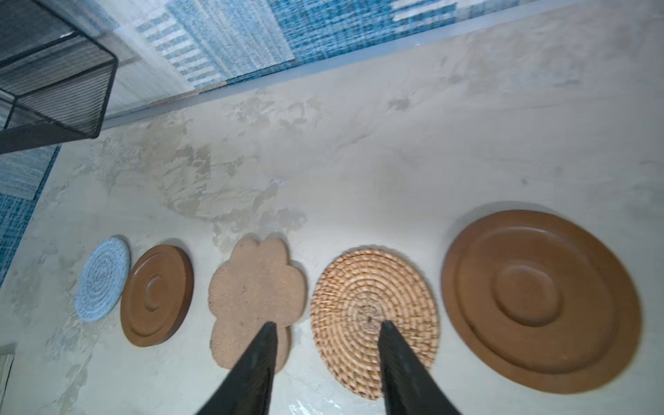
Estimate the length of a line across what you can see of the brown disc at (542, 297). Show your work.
Physical size ≈ 10.7 cm
Opposite edges: (502, 374), (580, 228)
Size in the image = √((580 − 502)² + (374 − 228)²) = 166 px
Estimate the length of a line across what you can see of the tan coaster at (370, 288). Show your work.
Physical size ≈ 10.5 cm
Opposite edges: (318, 350), (428, 287)
Size in the image = √((428 − 318)² + (350 − 287)²) = 127 px
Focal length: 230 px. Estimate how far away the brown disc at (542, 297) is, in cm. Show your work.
Distance = focal length × physical size ÷ size in the image = 230 × 10.7 ÷ 166 = 14.8 cm
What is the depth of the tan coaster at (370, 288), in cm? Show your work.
Distance = focal length × physical size ÷ size in the image = 230 × 10.5 ÷ 127 = 19.0 cm
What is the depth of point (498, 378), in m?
0.161
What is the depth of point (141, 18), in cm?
31.0
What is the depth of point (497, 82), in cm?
21.9
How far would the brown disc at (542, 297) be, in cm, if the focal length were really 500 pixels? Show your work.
Distance = focal length × physical size ÷ size in the image = 500 × 10.7 ÷ 166 = 32.2 cm
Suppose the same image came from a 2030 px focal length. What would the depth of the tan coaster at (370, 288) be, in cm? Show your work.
Distance = focal length × physical size ÷ size in the image = 2030 × 10.5 ÷ 127 = 167.8 cm
